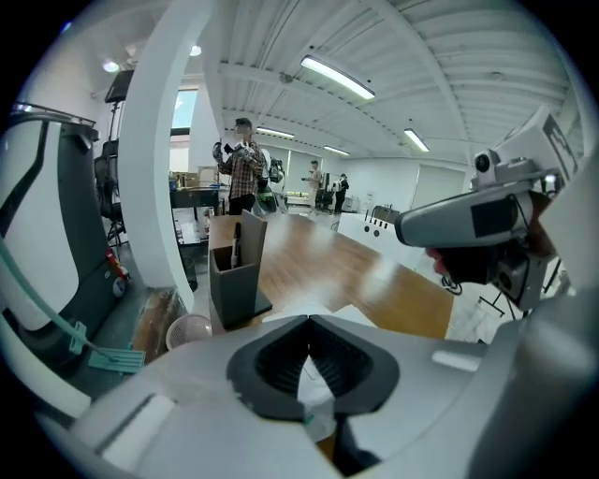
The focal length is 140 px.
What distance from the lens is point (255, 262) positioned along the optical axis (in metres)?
0.184

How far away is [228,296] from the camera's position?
0.172 m

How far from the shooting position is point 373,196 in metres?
4.908

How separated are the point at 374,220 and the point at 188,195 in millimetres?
2391

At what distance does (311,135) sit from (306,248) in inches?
194.36

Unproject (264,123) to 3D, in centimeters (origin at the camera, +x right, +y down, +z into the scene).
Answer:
(-111.7, -347.3, 329.2)

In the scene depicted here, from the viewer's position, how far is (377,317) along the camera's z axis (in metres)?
0.239

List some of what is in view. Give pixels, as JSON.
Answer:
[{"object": "pack", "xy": [315, 394]}]

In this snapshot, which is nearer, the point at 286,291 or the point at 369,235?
the point at 286,291

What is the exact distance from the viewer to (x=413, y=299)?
0.289 meters

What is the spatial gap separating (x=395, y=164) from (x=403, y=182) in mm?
743

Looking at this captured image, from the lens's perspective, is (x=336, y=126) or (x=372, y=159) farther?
(x=372, y=159)

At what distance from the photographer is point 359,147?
430.1cm

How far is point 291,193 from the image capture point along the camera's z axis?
514.6 centimetres

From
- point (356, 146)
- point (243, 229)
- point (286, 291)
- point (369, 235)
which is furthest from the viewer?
point (356, 146)

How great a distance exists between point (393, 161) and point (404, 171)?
1.843 ft

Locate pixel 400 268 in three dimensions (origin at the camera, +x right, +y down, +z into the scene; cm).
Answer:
(34.4, 9.0, 44.2)

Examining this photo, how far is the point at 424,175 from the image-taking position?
133.39 inches
